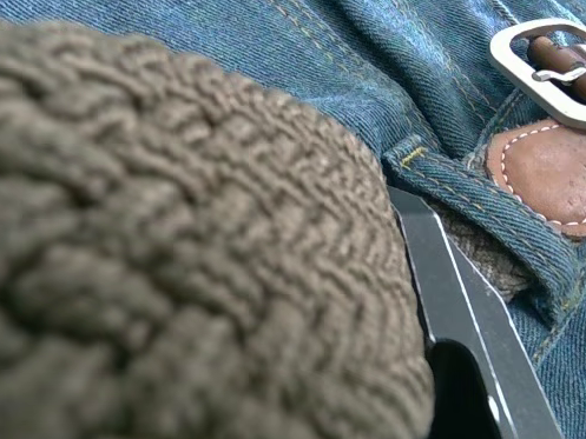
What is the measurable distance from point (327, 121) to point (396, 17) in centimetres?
7.4

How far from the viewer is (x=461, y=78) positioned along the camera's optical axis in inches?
5.06

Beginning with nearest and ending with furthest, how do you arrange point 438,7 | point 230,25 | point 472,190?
1. point 472,190
2. point 230,25
3. point 438,7

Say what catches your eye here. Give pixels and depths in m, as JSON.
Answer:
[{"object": "braided belt", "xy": [160, 248], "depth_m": 0.049}]

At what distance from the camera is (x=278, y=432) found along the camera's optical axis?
0.047 m

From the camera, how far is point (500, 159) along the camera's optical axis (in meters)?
0.103

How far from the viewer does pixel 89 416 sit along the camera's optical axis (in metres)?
0.041

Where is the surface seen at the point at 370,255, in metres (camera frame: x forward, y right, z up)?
(0.061, 0.010, -0.005)

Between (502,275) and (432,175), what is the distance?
2.5 centimetres

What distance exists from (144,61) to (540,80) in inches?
4.06

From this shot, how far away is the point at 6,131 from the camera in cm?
4.6

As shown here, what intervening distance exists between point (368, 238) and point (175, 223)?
2.5 centimetres

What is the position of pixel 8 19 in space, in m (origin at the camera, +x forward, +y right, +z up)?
(0.097, -0.059, 0.042)

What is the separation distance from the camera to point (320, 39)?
12.1cm

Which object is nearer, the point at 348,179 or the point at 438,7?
the point at 348,179

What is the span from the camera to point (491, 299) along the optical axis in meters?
0.065

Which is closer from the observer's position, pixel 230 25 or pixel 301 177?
pixel 301 177

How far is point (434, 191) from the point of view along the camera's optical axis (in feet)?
0.310
